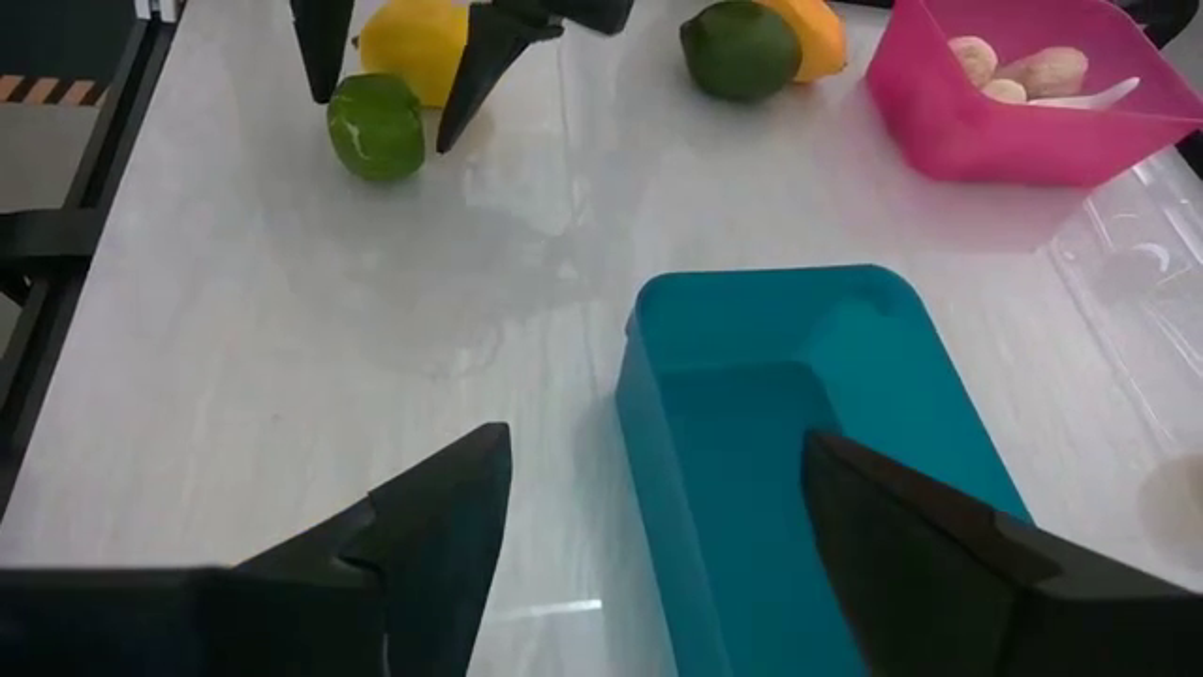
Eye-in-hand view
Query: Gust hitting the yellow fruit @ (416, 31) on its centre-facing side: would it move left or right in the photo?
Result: left
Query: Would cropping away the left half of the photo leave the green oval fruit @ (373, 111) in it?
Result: no
